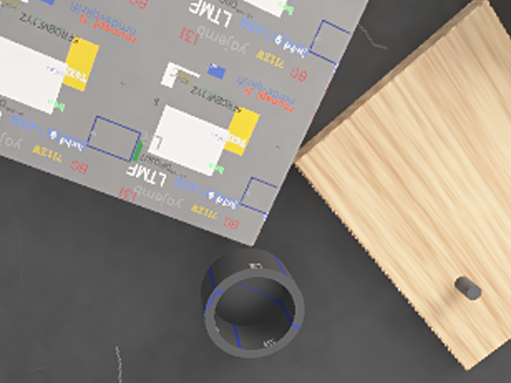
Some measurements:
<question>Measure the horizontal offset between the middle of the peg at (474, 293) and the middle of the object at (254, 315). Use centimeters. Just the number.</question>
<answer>8.2</answer>
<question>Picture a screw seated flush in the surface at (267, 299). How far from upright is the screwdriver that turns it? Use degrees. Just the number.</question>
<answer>0</answer>
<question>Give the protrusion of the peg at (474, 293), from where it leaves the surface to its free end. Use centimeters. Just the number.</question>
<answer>0.9</answer>
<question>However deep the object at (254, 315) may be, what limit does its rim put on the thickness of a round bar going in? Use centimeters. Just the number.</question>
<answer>2.9</answer>
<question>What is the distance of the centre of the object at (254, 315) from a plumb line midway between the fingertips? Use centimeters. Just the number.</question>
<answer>2.8</answer>
